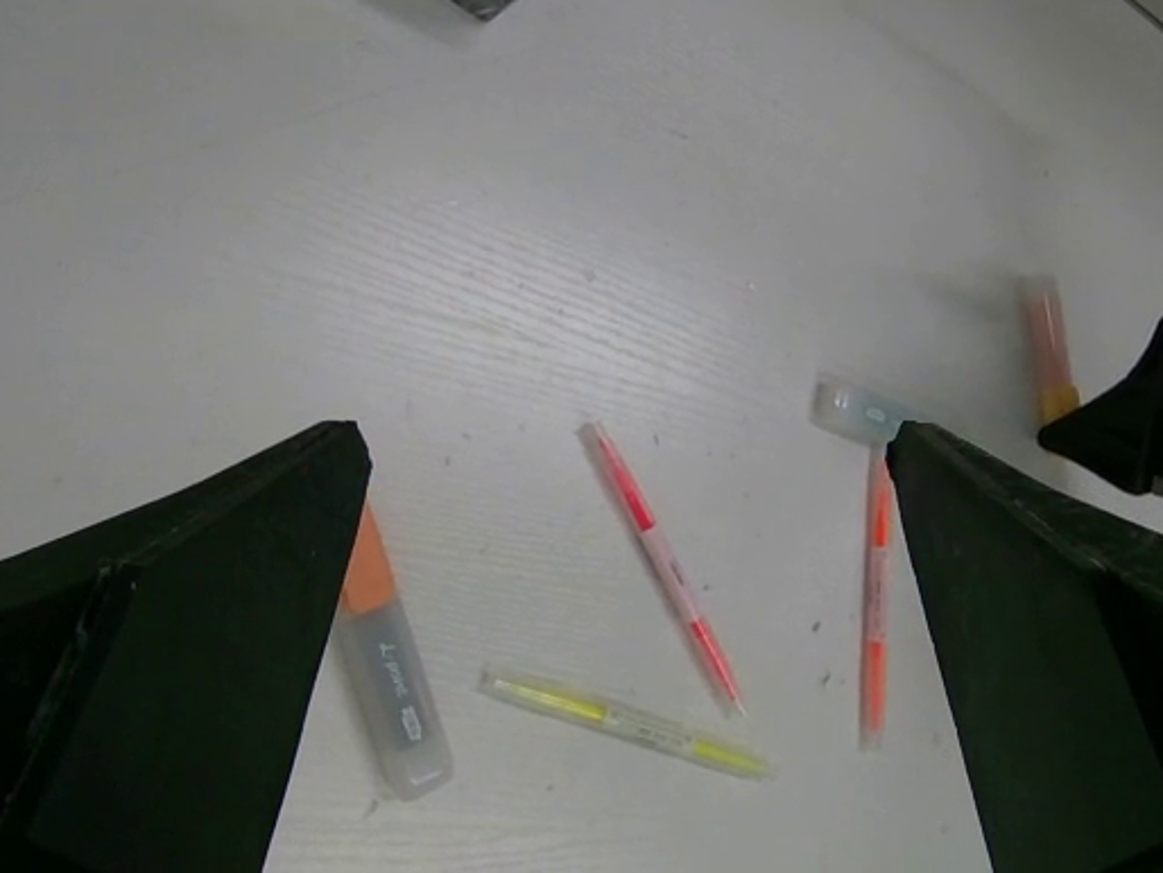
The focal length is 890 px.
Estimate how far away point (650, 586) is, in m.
0.396
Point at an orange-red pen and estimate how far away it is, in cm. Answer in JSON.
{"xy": [872, 602], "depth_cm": 46.1}
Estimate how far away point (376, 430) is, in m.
0.341
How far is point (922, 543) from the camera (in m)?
0.140
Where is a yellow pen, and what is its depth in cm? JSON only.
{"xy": [623, 724], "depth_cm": 38.1}
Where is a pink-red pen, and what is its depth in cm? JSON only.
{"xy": [661, 564], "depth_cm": 39.3}
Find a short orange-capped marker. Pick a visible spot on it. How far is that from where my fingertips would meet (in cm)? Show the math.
Where the fingertips would meet: pixel (627, 439), depth ~ 14.9 cm
Short orange-capped marker: pixel (385, 659), depth ~ 32.3 cm
Ahead = object depth - fingertip depth = 32.3 - 14.9 = 17.4 cm
Right of the fingertips ~ -9.6 cm
Down from the fingertips ~ 10.0 cm
Total distance = sqrt(ahead**2 + right**2 + down**2) = sqrt(17.4**2 + (-9.6)**2 + 10.0**2) = 22.2 cm
